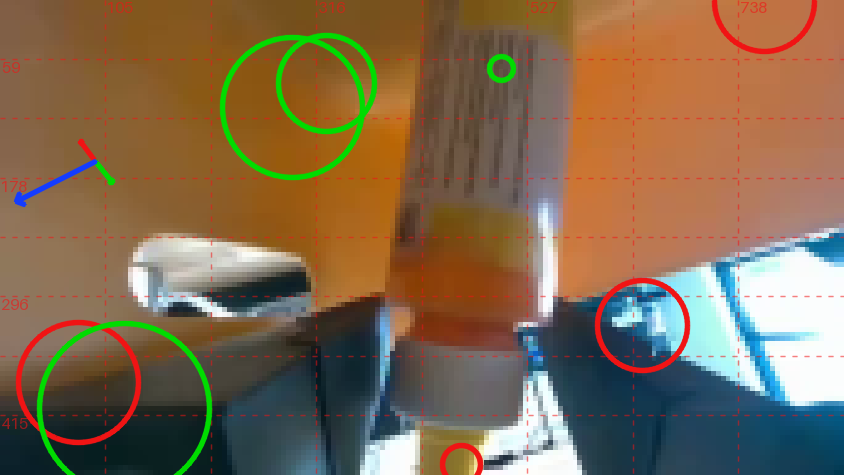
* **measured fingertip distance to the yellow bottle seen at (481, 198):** 3.4 centimetres
